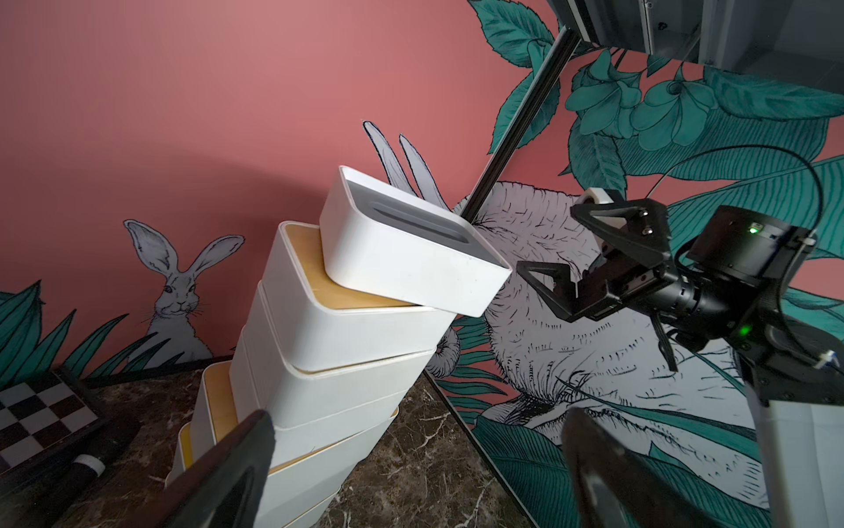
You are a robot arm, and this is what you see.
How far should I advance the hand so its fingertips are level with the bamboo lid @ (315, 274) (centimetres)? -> 14.5 centimetres.
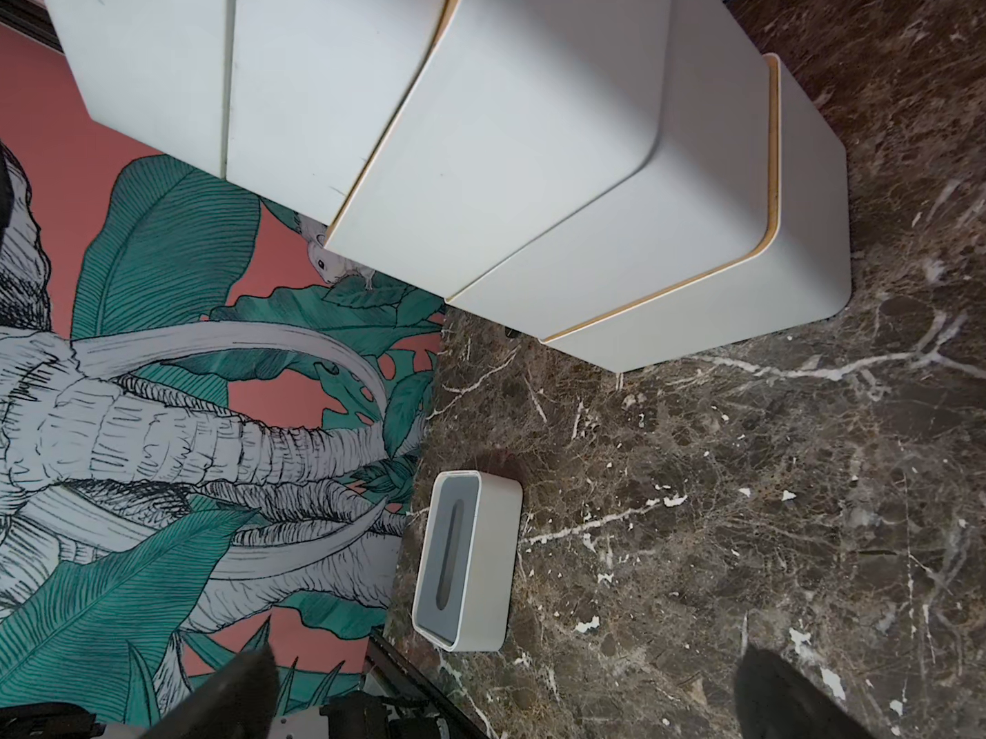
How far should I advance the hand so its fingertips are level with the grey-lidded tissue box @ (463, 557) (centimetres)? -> 32.4 centimetres.
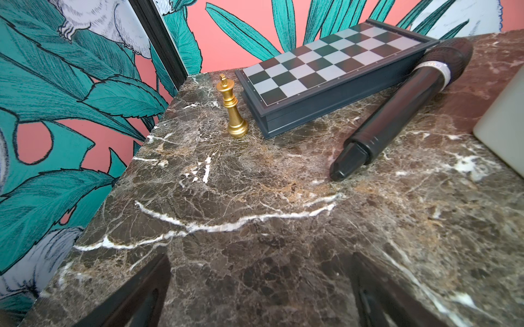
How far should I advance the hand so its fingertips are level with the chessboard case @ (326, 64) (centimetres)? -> 22.2 centimetres.
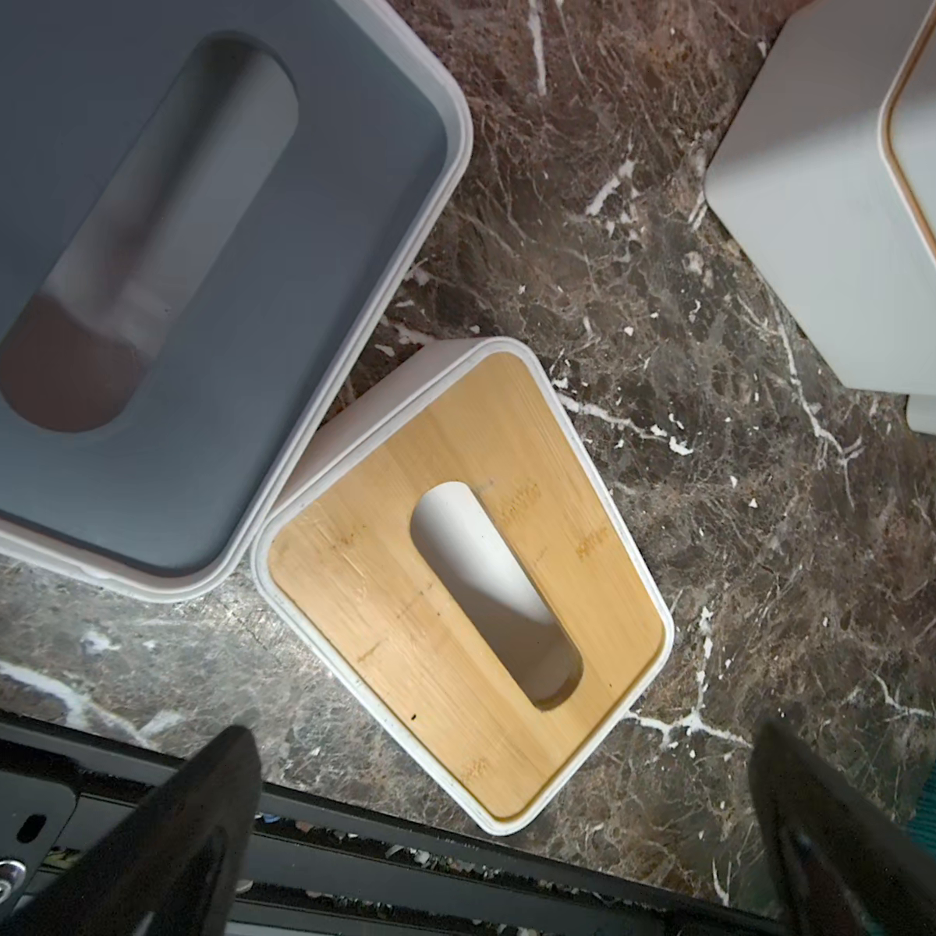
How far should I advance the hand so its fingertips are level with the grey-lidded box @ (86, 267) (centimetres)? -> 8.7 centimetres.
